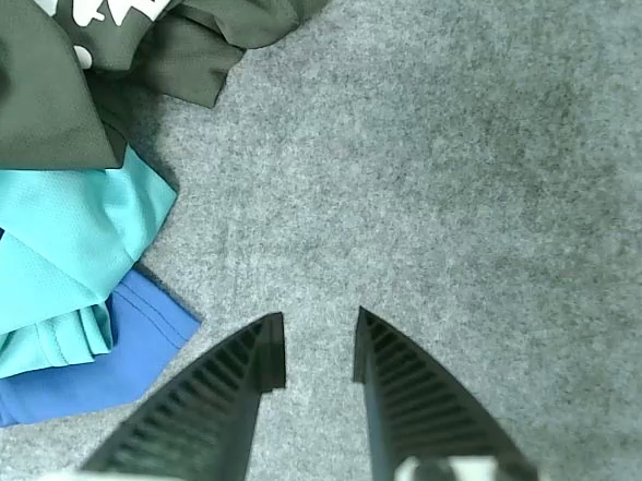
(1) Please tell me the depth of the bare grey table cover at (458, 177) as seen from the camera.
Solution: 22.9 cm
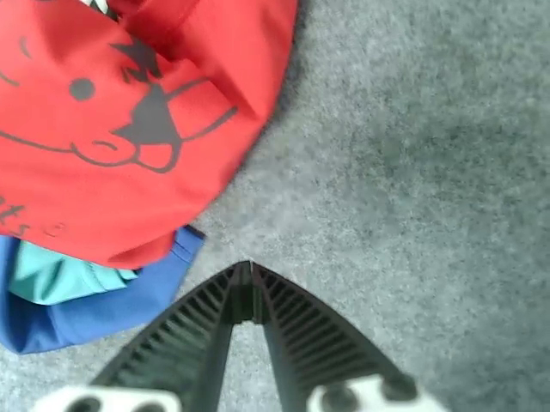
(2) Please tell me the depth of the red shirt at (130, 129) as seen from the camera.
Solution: 16.0 cm
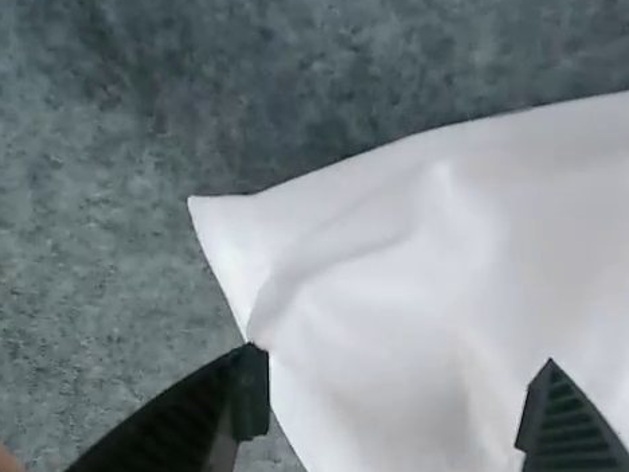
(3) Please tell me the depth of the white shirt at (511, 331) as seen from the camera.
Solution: 14.0 cm
